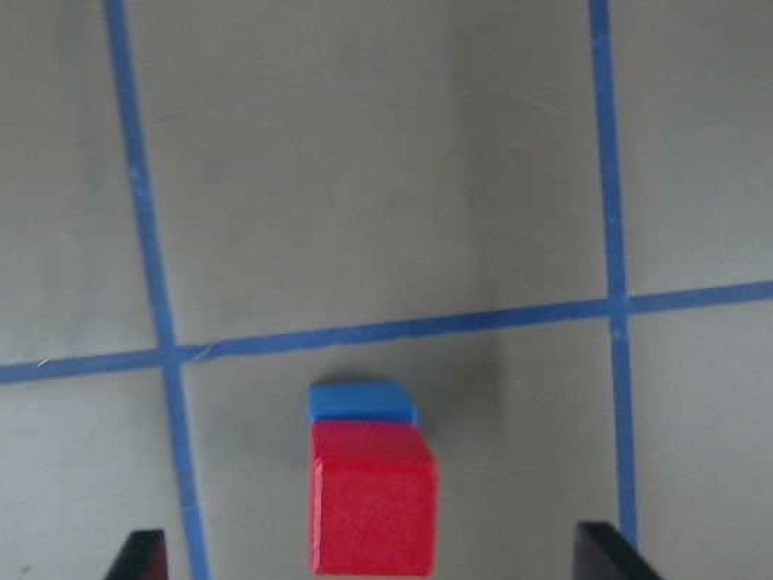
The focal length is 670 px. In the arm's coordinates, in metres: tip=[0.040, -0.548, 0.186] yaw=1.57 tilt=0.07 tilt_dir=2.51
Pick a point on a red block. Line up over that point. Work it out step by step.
Red block: at (373, 468)
Going straight down, the gripper lands at: (330, 404)
Offset right in the image ≈ 0.014 m
Offset up in the image ≈ -0.014 m
Image right, in the arm's axes = (cos(yaw), sin(yaw)) = (cos(1.57), sin(1.57)) = (0.001, 1.000)
Image up, in the arm's axes = (-sin(yaw), cos(yaw)) = (-1.000, 0.001)
Move = offset right × image right + offset up × image up = 0.014 × (0.001, 1.000) + (-0.014) × (-1.000, 0.001) = (0.014, 0.014) m
Goal = tip + move = (0.040, -0.548) + (0.014, 0.014) = (0.054, -0.534) m
Length of the move = √(0.014² + 0.014²) = 0.01980 m
Lined up before moving (within 0.02 m)? 0.01980 < 0.02, so yes
